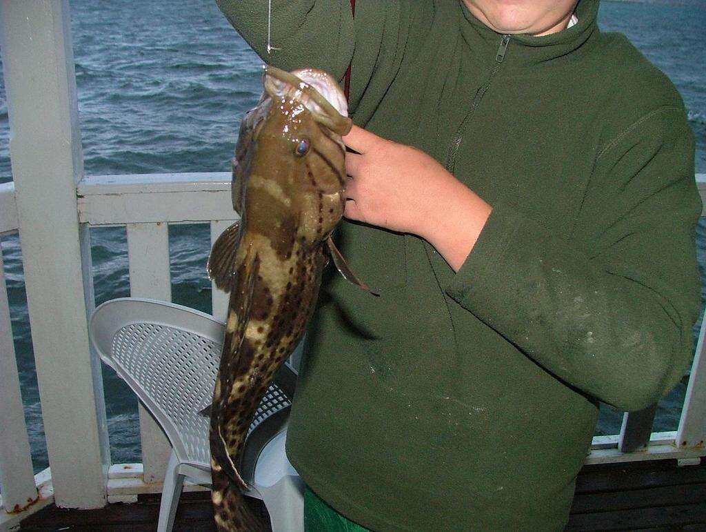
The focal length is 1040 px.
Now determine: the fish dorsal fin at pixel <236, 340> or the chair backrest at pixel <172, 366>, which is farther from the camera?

The chair backrest

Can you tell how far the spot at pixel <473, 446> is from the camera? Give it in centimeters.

143.3 centimeters

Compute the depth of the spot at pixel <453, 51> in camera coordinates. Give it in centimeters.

144.7 centimeters

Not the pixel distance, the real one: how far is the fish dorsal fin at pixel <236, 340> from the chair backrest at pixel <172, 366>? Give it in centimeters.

62.8 centimeters

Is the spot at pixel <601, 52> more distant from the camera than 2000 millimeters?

No

